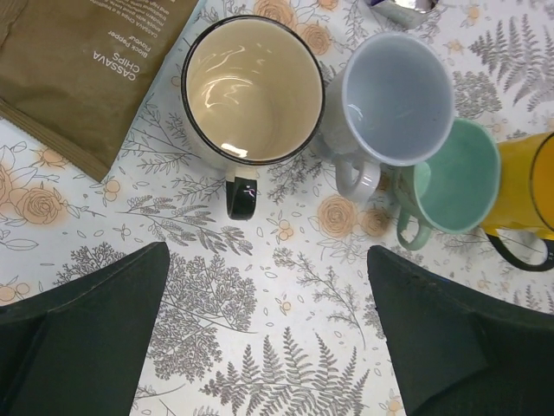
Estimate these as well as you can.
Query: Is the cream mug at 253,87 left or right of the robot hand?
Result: left
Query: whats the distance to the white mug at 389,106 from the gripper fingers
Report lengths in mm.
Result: 178
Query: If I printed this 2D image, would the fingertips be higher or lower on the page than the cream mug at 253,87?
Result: lower
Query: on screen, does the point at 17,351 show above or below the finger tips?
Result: below
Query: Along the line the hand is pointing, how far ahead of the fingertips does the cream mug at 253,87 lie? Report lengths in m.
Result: 0.164
